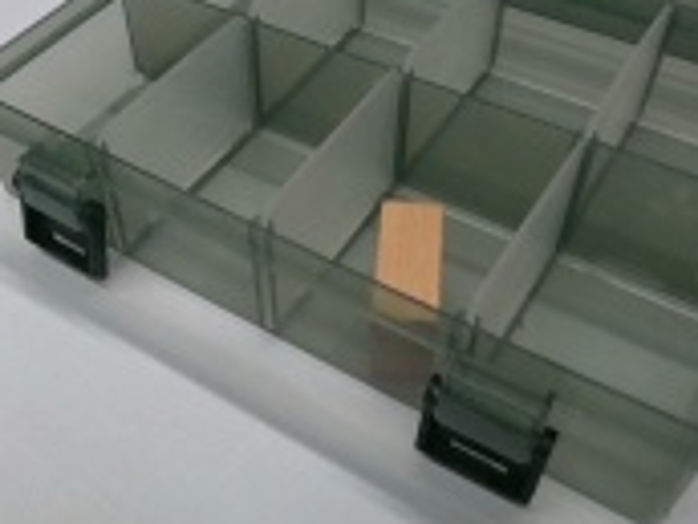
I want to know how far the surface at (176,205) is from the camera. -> It's 19.9 cm away.
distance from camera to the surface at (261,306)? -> It's roughly 21.2 cm from the lens.
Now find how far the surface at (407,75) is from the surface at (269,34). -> Roughly 4.2 cm in a straight line.
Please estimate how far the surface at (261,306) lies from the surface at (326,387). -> 2.5 cm or so.
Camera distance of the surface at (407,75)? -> The surface at (407,75) sits about 22.3 cm away.
